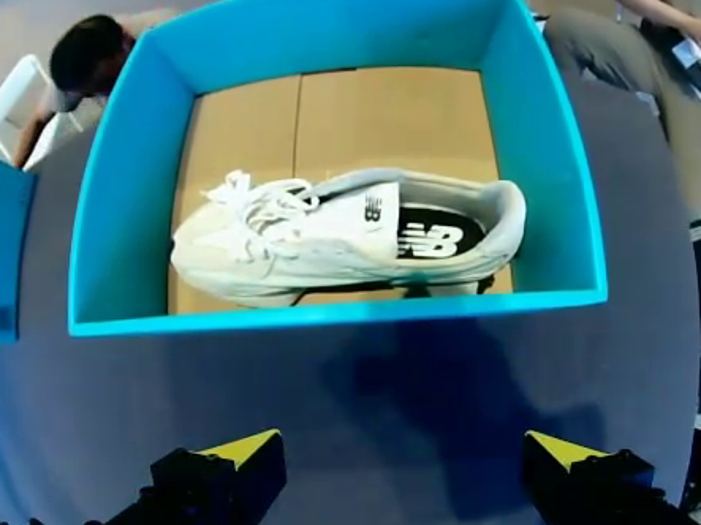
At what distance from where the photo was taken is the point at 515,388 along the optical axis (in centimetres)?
27.6

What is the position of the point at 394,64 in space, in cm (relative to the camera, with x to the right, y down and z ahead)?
(4.2, -23.9, 34.5)

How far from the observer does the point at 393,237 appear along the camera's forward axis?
20.4 centimetres

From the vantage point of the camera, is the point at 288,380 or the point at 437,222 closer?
the point at 437,222

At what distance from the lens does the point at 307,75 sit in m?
0.36

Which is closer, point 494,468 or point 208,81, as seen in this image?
point 494,468

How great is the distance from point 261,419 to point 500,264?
258mm

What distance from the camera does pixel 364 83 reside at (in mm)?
348

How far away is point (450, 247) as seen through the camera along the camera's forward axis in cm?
25.9

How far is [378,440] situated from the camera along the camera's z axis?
279 mm

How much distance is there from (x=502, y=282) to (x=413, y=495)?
23.2 cm

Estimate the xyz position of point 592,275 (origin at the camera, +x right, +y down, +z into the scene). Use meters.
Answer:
(0.145, 0.003, 0.164)

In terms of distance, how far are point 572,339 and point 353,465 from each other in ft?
0.84

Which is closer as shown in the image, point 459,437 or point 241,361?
point 459,437

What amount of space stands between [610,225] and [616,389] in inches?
7.56

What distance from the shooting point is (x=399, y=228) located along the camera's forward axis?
0.27 metres

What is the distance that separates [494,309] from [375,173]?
4.64 inches

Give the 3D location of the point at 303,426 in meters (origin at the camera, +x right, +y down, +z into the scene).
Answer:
(-0.050, 0.153, 0.288)

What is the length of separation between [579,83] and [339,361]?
0.48 metres

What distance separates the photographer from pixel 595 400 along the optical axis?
0.26 m

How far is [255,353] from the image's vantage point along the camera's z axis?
306 mm
